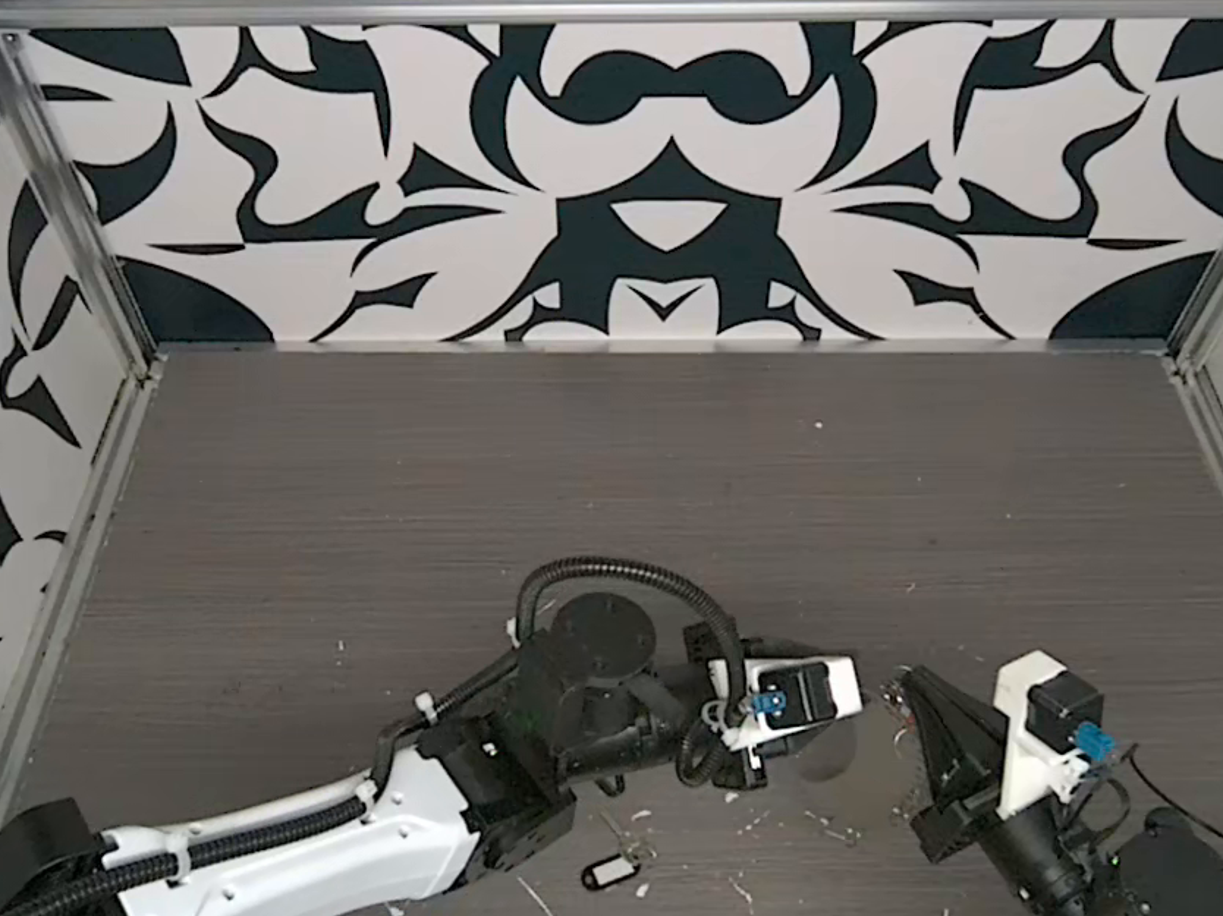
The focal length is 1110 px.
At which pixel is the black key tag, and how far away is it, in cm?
(599, 875), 87.0 cm
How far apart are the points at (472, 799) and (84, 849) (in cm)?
19.3
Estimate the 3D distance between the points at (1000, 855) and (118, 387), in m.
1.059
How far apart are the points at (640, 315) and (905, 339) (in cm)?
31.2
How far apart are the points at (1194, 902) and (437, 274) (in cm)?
92.8
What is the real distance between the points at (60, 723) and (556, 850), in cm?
44.9
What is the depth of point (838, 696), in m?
0.590
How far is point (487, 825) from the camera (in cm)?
56.8
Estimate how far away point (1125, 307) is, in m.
1.252
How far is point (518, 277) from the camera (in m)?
1.214
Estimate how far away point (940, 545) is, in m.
1.093
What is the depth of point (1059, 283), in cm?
122.7
